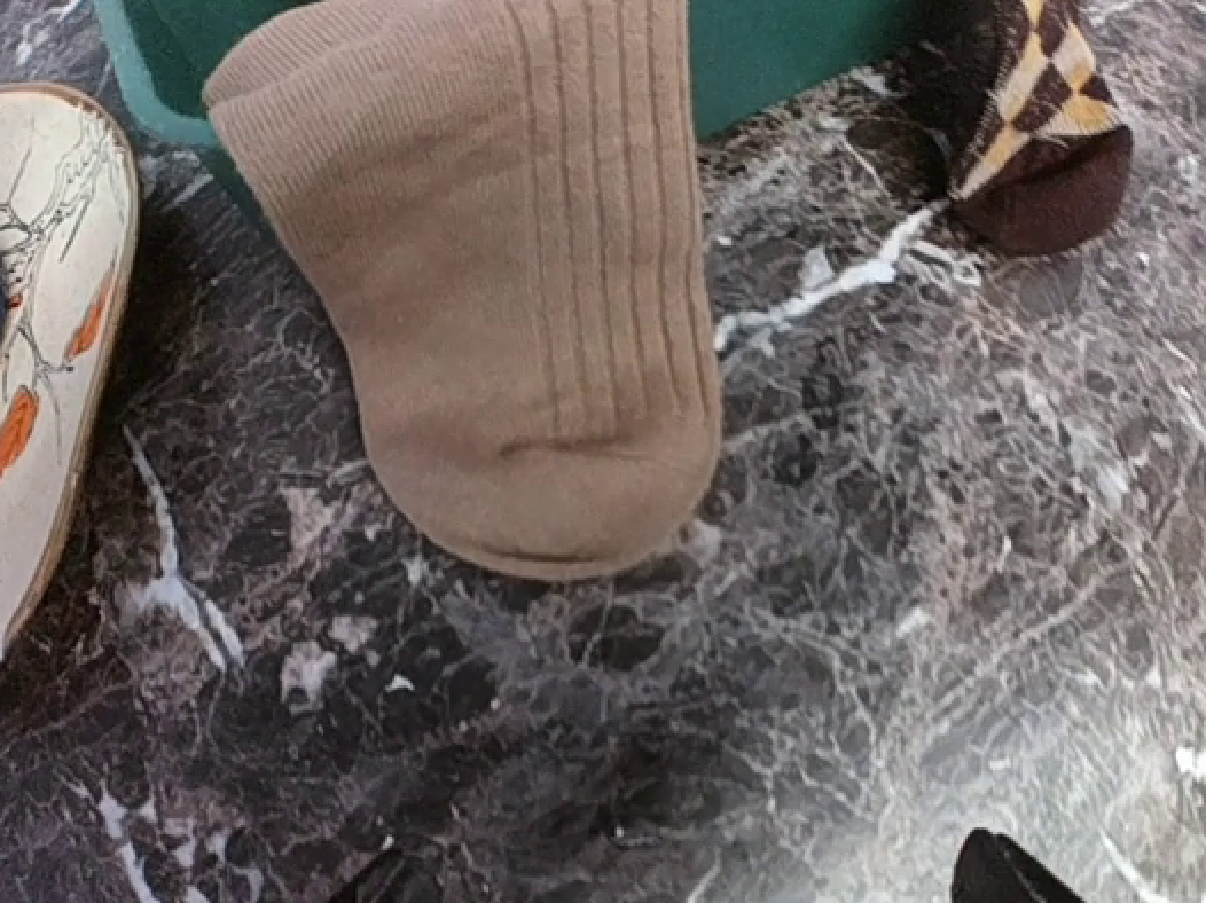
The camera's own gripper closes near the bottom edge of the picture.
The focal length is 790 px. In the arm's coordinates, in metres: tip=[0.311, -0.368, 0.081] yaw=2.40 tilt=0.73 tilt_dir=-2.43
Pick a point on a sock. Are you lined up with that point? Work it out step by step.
Sock: at (466, 159)
Where the gripper would land if lowered straight down: (663, 821)
Error right in the picture ≈ -0.036 m
Error up in the picture ≈ 0.109 m
Picture right, in the arm's axes = (cos(yaw), sin(yaw)) = (cos(2.40), sin(2.40)) = (-0.737, 0.675)
Picture up, in the arm's axes = (-sin(yaw), cos(yaw)) = (-0.675, -0.737)
Move = error right · picture right + error up · picture up = -0.036 · (-0.737, 0.675) + 0.109 · (-0.675, -0.737) = (-0.047, -0.105) m
New position = tip + move = (0.311, -0.368) + (-0.047, -0.105) = (0.264, -0.473) m
Distance to move = √((-0.047)² + (-0.105)²) = 0.115 m
Lined up (within 0.02 m)? 0.115 ≥ 0.02, so no
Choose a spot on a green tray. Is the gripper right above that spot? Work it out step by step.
Green tray: at (799, 1)
Where the gripper would land if lowered straight down: (663, 821)
Error right in the picture ≈ 0.027 m
Error up in the picture ≈ 0.172 m
Picture right, in the arm's axes = (cos(yaw), sin(yaw)) = (cos(2.40), sin(2.40)) = (-0.737, 0.675)
Picture up, in the arm's axes = (-sin(yaw), cos(yaw)) = (-0.675, -0.737)
Move = error right · picture right + error up · picture up = 0.027 · (-0.737, 0.675) + 0.172 · (-0.675, -0.737) = (-0.136, -0.109) m
New position = tip + move = (0.311, -0.368) + (-0.136, -0.109) = (0.175, -0.477) m
Distance to move = √((-0.136)² + (-0.109)²) = 0.174 m
Lined up (within 0.02 m)? 0.174 ≥ 0.02, so no
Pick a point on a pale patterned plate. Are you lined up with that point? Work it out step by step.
Pale patterned plate: at (49, 161)
Where the gripper would land if lowered straight down: (663, 821)
Error right in the picture ≈ -0.185 m
Error up in the picture ≈ 0.165 m
Picture right, in the arm's axes = (cos(yaw), sin(yaw)) = (cos(2.40), sin(2.40)) = (-0.737, 0.675)
Picture up, in the arm's axes = (-sin(yaw), cos(yaw)) = (-0.675, -0.737)
Move = error right · picture right + error up · picture up = -0.185 · (-0.737, 0.675) + 0.165 · (-0.675, -0.737) = (0.025, -0.246) m
New position = tip + move = (0.311, -0.368) + (0.025, -0.246) = (0.336, -0.614) m
Distance to move = √(0.025² + (-0.246)²) = 0.247 m
Lined up (within 0.02 m)? 0.247 ≥ 0.02, so no
